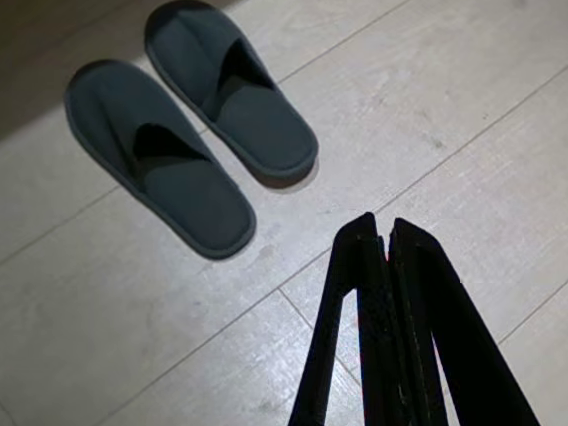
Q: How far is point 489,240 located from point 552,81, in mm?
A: 242
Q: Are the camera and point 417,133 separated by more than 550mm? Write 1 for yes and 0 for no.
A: 1
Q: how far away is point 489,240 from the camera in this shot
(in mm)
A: 724
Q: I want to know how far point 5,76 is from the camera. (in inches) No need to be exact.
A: 30
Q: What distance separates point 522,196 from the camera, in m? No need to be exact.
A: 0.75
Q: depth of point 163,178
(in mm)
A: 722
